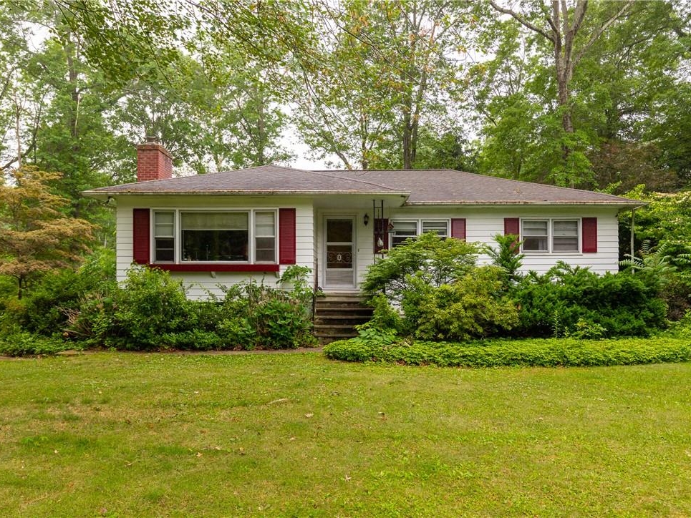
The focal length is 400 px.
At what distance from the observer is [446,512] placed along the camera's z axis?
2593 millimetres

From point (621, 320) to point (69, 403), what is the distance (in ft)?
32.1

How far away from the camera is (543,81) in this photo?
67.0 ft

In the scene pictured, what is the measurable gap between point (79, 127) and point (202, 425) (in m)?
21.2

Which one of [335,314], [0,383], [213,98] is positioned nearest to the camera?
[0,383]

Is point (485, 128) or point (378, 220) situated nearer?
point (378, 220)

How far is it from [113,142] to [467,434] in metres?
22.6

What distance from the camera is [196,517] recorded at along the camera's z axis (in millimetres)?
2549

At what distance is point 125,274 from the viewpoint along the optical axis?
394 inches

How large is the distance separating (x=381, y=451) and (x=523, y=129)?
1801cm

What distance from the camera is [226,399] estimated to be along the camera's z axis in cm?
490

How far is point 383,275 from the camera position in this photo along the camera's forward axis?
887cm

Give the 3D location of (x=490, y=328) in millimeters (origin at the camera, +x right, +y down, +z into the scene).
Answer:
(3016, 1456, 8363)

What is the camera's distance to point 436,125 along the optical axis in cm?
2079

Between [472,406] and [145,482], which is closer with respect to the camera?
[145,482]

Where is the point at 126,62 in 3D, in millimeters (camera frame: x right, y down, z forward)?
(-3033, -2720, 5563)

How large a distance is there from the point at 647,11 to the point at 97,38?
2388cm

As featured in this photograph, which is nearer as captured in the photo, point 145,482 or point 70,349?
point 145,482

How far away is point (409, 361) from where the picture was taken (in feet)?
22.9

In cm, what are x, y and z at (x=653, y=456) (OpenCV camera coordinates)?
(262, 168, 341)

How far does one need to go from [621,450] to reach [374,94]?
5.13m

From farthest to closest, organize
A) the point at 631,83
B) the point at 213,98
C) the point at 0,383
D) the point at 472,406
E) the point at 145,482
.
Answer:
the point at 213,98 > the point at 631,83 > the point at 0,383 > the point at 472,406 > the point at 145,482

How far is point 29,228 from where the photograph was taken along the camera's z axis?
14320 millimetres
